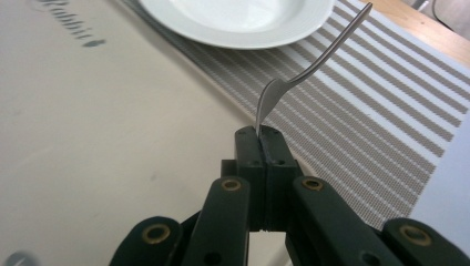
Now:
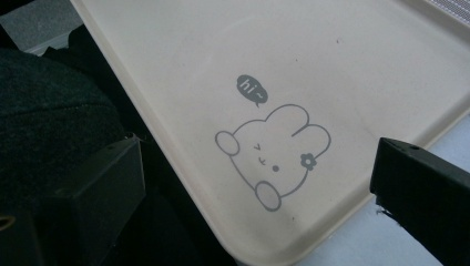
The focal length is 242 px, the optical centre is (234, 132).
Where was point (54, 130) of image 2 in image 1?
out of view
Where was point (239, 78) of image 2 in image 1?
[11, 257]
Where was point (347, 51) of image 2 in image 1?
[165, 189]
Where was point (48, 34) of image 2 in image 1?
out of view
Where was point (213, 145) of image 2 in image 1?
out of view
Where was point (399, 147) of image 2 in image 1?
on the gripper
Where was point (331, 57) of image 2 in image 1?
[144, 200]
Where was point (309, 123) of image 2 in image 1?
out of view
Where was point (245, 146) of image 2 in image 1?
out of view
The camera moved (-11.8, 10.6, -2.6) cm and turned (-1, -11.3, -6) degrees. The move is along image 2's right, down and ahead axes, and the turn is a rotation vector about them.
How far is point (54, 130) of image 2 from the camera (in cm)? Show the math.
In image 1: out of view, so can't triangulate
Depth ~ 17.0 cm
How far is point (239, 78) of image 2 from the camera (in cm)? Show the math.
In image 1: (11, 257)
Lens distortion: small
Corrected for the turn = (11, 257) rotated by (1, 11.3, 6) degrees = (78, 216)
Shift in x = 78 - 239 = -161 px
Pixels from centre = 78 - 234 = -156 px
Depth = (focal length * move right - pixels from centre * move ahead) / shift = (242 * (-11.8) - (-156) * (-2.6)) / (-161) = (-2855.6 - 405.6) / (-161) = -3261.2 / (-161) = 20.3 cm
